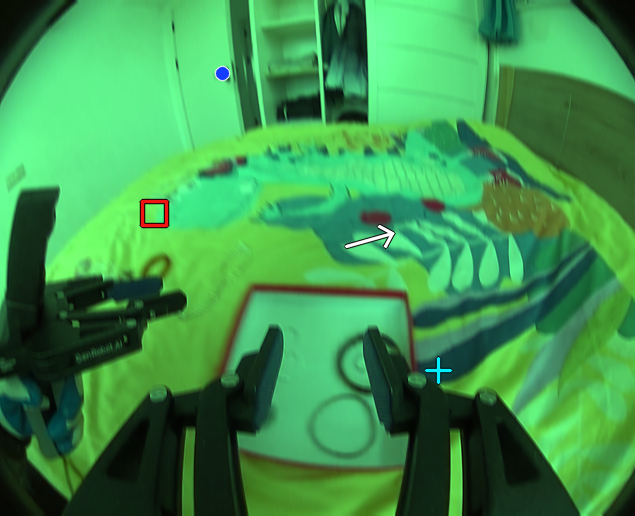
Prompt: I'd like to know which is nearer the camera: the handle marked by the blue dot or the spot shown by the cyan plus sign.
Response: spot shown by the cyan plus sign

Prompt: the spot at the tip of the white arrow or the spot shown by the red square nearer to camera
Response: spot at the tip of the white arrow

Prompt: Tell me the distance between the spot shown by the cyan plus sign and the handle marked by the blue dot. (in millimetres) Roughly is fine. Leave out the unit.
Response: 2068

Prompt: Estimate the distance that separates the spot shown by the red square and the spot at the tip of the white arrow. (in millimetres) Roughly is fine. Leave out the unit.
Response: 635

